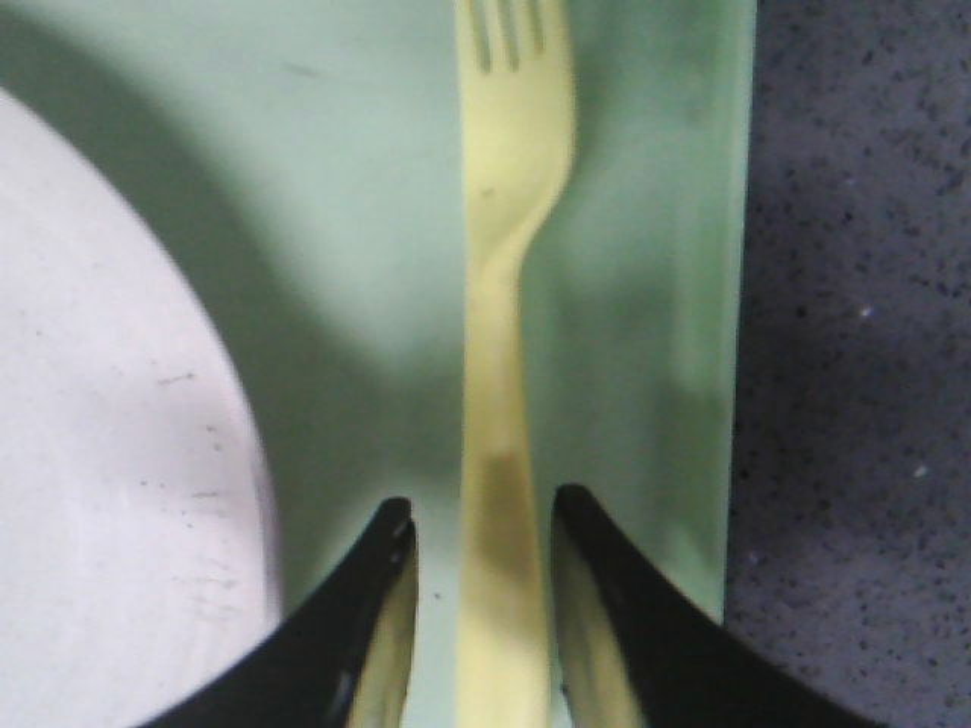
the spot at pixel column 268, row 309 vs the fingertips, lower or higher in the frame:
higher
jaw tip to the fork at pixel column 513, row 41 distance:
93 mm
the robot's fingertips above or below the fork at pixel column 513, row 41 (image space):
below
